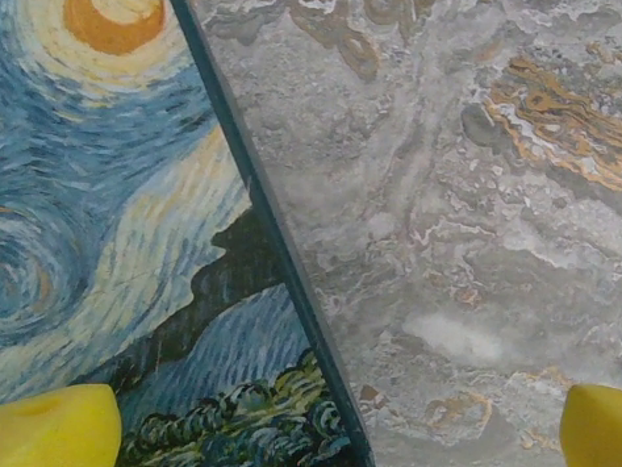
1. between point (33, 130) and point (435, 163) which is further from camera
Point (435, 163).
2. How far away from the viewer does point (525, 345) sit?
16.9cm.
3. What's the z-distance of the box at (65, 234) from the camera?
9.9cm.
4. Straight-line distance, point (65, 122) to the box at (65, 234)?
2.1cm.
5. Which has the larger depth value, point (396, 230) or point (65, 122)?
Point (396, 230).
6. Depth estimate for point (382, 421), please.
17.0cm.
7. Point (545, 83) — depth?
17.1cm.
